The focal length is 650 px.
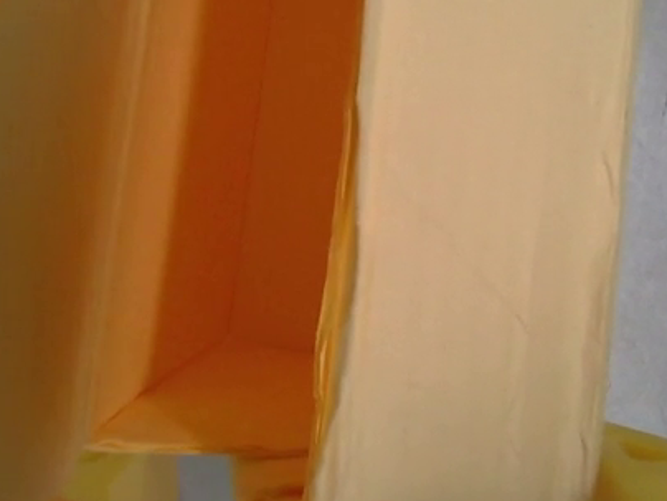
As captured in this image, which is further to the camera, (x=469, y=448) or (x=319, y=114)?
(x=319, y=114)

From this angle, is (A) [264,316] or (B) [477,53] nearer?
(B) [477,53]

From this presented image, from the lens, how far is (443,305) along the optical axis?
0.213 feet

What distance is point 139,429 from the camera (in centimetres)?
8.8

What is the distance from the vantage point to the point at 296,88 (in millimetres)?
166

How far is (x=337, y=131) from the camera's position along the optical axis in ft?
0.545

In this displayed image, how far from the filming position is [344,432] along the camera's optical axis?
0.063 m

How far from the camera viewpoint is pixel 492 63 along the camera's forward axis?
6.5 centimetres

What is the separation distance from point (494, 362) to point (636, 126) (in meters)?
0.142

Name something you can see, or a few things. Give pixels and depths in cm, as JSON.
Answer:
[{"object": "box", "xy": [484, 176], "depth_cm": 6.5}]

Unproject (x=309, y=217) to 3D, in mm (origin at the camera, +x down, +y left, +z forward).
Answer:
(-8, 6, 164)

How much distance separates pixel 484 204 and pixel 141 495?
0.174 feet

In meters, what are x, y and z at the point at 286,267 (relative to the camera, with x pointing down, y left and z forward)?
(0.004, 0.012, 0.163)

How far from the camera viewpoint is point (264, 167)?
0.165 meters

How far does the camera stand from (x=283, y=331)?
0.531 feet

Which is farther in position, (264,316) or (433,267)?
(264,316)

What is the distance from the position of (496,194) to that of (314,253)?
101 mm
